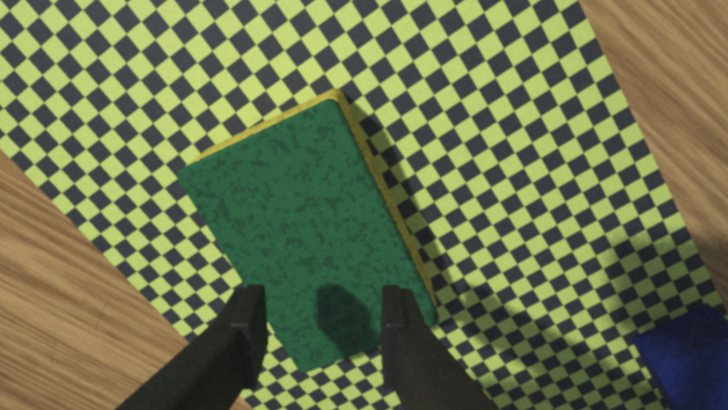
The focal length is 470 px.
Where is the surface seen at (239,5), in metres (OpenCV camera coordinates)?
(-0.050, -0.079, 0.188)

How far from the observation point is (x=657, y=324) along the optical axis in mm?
238

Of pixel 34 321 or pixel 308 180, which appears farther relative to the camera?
pixel 34 321

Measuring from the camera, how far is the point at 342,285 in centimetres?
19.3

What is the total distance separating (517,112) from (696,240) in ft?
0.355

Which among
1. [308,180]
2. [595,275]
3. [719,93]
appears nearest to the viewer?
[308,180]

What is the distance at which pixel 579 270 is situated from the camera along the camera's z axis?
22.7 centimetres

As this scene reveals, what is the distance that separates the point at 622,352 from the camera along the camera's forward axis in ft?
0.801

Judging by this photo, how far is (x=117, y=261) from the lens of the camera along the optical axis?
0.231m

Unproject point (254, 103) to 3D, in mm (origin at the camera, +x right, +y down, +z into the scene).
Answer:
(-47, -43, 202)

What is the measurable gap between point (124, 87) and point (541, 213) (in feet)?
0.629

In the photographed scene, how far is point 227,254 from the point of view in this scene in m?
0.189

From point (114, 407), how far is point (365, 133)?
0.211m

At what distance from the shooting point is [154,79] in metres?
0.199

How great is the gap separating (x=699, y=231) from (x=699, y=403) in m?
0.084

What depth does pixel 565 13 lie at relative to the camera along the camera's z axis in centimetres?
18.6

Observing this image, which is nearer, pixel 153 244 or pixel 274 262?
pixel 274 262
